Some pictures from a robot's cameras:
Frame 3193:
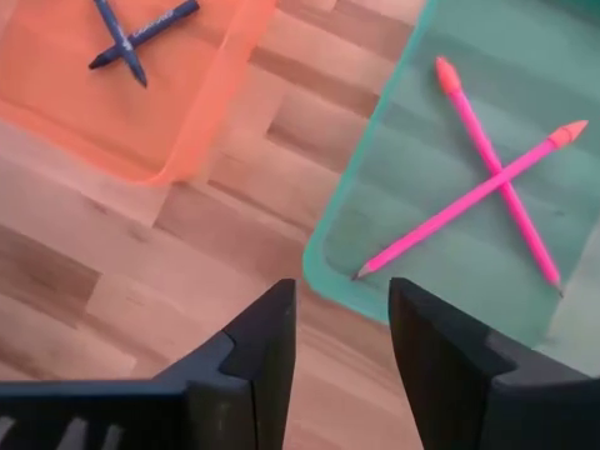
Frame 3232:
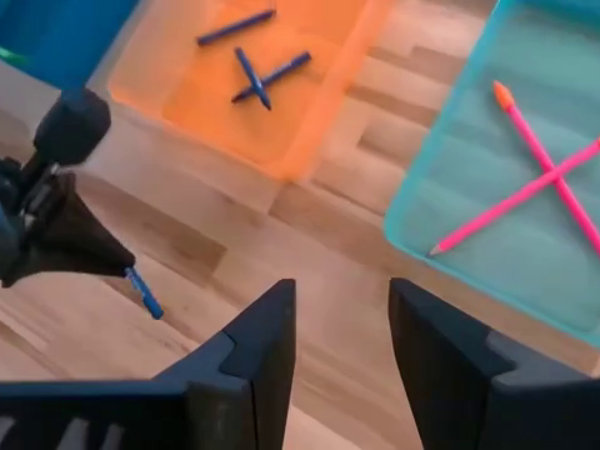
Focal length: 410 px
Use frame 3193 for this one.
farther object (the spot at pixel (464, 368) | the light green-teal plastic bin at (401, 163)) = the light green-teal plastic bin at (401, 163)
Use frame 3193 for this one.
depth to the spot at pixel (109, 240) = 29.0 cm
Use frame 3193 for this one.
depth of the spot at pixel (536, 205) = 28.2 cm
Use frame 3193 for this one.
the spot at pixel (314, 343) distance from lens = 28.4 cm
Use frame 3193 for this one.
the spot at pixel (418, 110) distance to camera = 28.5 cm
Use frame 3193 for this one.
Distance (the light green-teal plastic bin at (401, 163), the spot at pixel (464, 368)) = 23.4 cm
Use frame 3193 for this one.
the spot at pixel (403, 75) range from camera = 28.6 cm
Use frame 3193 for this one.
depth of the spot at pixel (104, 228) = 29.0 cm
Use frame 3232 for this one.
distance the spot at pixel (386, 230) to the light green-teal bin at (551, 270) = 13.4 cm
